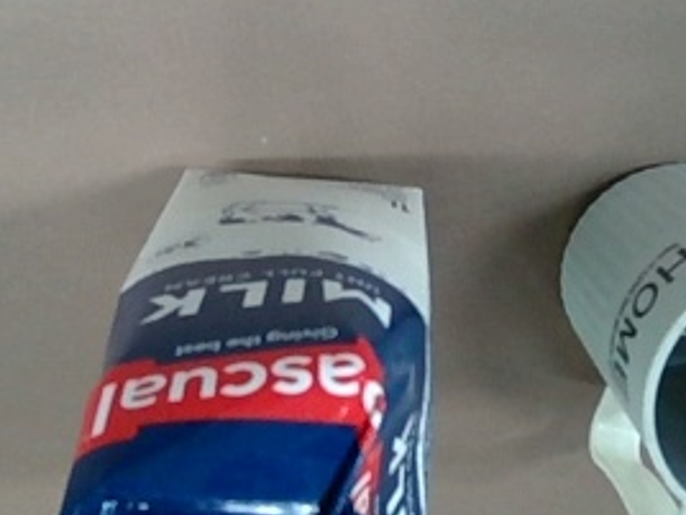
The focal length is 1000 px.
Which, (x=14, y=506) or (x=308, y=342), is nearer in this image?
(x=308, y=342)

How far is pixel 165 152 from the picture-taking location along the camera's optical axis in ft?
1.07

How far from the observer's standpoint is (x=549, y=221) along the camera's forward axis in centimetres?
34.2

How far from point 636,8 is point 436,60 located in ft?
0.21

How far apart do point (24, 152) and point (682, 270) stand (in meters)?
0.21

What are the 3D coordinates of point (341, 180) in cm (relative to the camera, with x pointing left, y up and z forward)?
(0.1, 2.5, 32.3)

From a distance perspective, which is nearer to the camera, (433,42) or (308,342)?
(308,342)

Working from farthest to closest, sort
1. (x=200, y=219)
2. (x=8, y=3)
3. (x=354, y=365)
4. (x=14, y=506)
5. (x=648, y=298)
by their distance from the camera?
(x=14, y=506) → (x=8, y=3) → (x=648, y=298) → (x=200, y=219) → (x=354, y=365)

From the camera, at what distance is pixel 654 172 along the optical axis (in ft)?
1.09

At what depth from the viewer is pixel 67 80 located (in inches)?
12.50

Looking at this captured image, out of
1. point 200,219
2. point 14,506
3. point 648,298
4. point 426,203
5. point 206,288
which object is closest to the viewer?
point 206,288

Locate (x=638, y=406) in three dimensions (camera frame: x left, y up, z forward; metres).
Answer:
(-0.078, -0.039, 0.266)

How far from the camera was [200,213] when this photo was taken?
247 mm

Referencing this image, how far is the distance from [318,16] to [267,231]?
121 mm

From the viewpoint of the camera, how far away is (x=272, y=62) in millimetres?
319

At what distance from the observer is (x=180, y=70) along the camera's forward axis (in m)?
0.32

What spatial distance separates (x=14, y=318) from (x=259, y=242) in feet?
0.55

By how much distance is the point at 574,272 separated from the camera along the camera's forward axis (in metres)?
0.33

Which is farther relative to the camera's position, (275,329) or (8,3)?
(8,3)

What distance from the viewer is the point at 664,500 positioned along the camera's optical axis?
299mm

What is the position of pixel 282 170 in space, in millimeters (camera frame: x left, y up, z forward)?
(20, 29, 330)

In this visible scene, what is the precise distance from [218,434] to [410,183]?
200 millimetres

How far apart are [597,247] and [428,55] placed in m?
0.08
